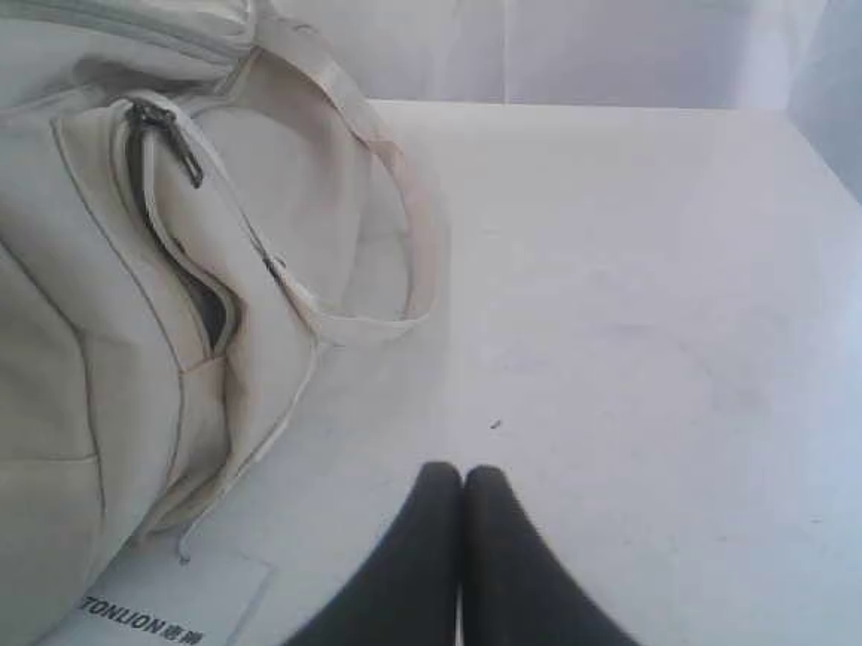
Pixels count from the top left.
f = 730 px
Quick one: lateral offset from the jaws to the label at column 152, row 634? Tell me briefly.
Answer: Probably 11.1 cm to the left.
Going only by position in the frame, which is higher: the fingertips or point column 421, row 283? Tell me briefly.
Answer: Point column 421, row 283 is higher in the frame.
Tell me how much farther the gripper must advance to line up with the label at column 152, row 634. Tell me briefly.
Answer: About 11.3 cm, forward only.
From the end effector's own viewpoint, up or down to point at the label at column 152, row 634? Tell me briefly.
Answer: Down.
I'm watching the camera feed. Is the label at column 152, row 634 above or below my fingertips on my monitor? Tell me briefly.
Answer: The label at column 152, row 634 appears below the fingertips in the picture.
